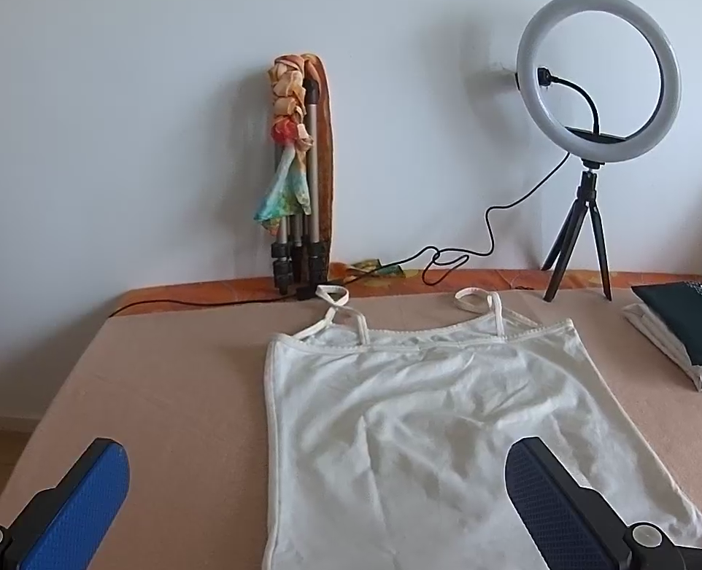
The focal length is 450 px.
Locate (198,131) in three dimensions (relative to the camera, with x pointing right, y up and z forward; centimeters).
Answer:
(-21.3, 22.1, 58.5)

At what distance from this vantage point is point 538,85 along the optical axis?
537 mm

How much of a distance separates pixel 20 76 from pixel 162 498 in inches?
25.30

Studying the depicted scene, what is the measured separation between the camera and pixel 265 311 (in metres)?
0.591

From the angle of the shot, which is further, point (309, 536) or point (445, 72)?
point (445, 72)

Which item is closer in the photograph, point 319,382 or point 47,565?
point 47,565

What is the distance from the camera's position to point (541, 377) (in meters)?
0.451

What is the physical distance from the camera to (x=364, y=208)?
26.20 inches

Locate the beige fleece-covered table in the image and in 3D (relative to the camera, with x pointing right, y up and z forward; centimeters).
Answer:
[166, 410], at (-18.2, -12.4, 40.5)

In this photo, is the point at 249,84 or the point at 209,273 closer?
the point at 249,84

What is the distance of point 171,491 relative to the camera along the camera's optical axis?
0.315 m

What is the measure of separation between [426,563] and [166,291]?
0.554 m

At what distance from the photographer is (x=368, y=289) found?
652mm

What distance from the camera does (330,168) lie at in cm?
59.5

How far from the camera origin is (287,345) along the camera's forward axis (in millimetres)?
479

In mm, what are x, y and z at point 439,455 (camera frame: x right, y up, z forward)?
(77, -143, 353)

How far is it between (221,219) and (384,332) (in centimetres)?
30.3

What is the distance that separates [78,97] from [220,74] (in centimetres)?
22.1

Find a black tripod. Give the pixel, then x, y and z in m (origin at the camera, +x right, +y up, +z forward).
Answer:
(589,189), at (0.360, 0.147, 0.596)
